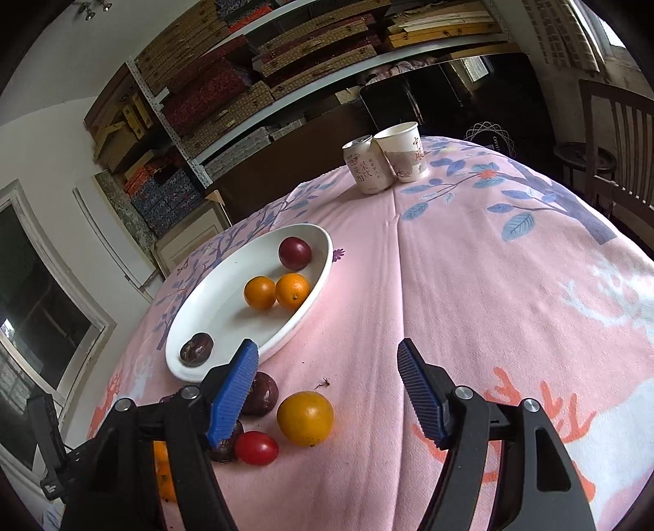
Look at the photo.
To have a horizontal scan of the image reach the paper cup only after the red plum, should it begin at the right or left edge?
Left
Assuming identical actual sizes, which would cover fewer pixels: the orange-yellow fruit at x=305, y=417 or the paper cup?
The paper cup
